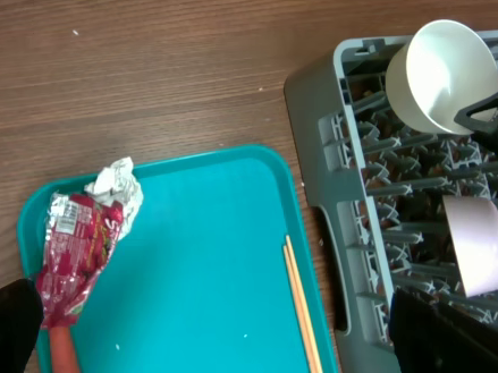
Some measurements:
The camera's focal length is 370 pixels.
The white cup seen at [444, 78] lands on which side, left or right, if the image is flipped side-to-side? Answer: left
Which direction, left or right from the camera's perspective, does the red snack wrapper travel if someone pushes it directly toward the white cup? Answer: right
If a marble started at the red snack wrapper and rolled straight toward the right edge of the photo, would it cross the photo's centre line? Answer: yes
